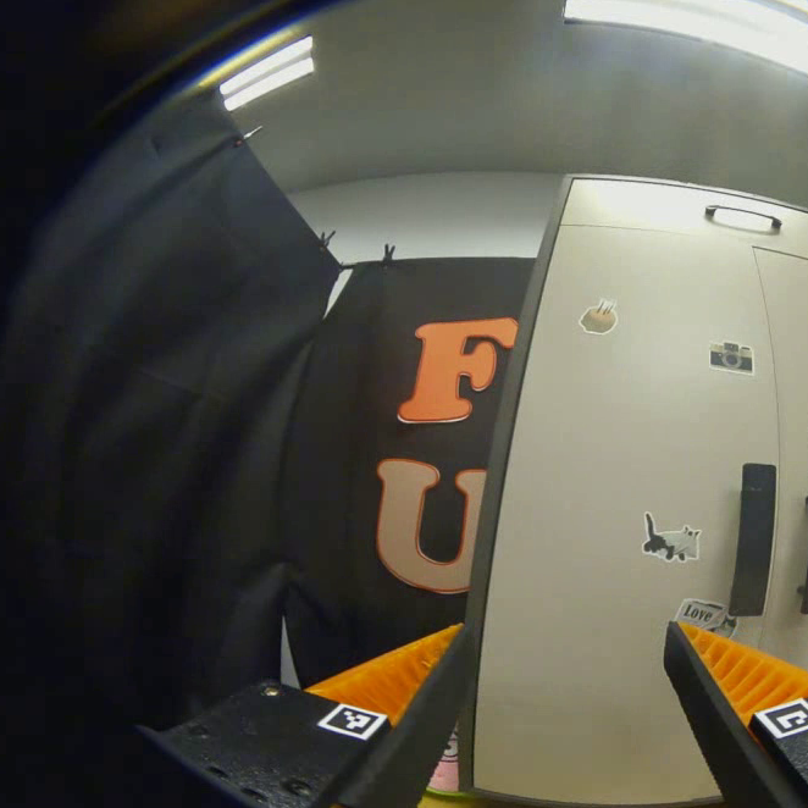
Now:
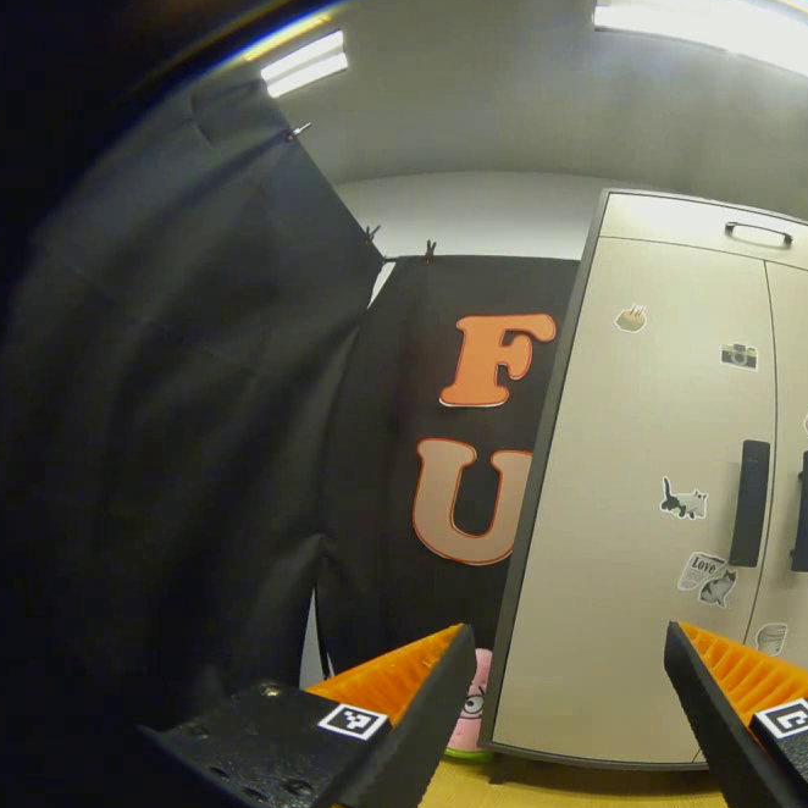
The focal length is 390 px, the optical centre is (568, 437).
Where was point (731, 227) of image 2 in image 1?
[712, 211]
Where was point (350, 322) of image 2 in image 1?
[305, 336]
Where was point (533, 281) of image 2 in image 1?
[496, 282]
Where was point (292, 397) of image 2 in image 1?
[243, 419]
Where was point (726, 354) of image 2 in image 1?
[716, 355]
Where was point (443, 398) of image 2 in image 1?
[402, 414]
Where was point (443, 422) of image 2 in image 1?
[403, 441]
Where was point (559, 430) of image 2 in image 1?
[517, 443]
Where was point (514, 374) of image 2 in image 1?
[477, 385]
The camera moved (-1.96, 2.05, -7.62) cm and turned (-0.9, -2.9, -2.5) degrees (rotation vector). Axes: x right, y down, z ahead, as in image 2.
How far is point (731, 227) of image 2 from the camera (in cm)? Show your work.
Match in image 1: (712, 211)
Lens distortion: too large to triangulate
Estimated depth ≈ 50.5 cm
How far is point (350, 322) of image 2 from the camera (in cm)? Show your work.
Match in image 1: (305, 336)
Lens distortion: too large to triangulate
Estimated depth ≈ 89.1 cm
